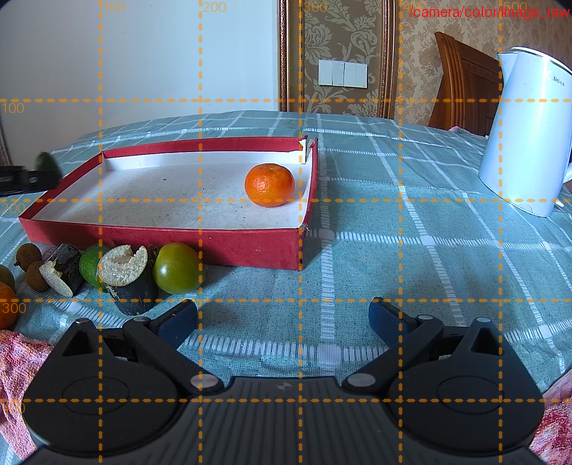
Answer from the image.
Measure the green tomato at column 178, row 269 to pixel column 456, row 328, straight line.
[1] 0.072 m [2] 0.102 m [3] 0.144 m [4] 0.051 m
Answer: [3]
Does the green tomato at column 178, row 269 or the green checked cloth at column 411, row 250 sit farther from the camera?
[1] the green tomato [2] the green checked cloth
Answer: [2]
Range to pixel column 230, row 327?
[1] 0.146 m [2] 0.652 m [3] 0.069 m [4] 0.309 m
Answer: [1]
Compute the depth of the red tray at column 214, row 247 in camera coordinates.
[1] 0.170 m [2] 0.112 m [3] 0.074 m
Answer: [1]
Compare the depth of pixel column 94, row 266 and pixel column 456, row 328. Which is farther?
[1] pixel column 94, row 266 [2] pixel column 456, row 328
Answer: [1]
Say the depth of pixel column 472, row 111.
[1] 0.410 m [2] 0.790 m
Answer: [2]
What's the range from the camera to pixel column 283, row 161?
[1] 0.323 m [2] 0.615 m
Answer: [1]
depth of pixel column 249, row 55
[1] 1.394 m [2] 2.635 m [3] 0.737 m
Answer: [3]
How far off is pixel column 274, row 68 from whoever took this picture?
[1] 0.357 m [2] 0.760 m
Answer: [2]
